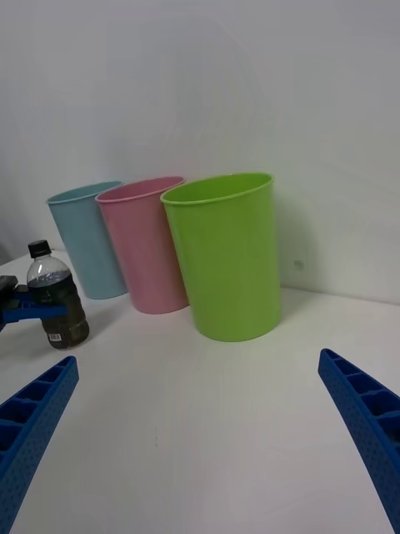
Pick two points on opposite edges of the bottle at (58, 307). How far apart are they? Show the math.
Actual size ≈ 18.7 cm
Edge pixels: (35, 241), (72, 346)
Size in the image = √((72 − 35)² + (346 − 241)²) = 111 px
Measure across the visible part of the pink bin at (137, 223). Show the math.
Actual size ≈ 26.1 cm
Edge pixels: (139, 181), (144, 312)
Size in the image = √((144 − 139)² + (312 − 181)²) = 131 px
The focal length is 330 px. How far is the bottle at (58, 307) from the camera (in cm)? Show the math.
Depth = focal length × actual size ÷ size in the image = 330 × 18.7 ÷ 111 = 55.6 cm
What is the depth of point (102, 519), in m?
0.303
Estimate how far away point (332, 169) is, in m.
0.479
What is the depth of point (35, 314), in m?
0.497
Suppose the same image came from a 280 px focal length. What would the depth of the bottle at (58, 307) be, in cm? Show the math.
Depth = focal length × actual size ÷ size in the image = 280 × 18.7 ÷ 111 = 47.2 cm
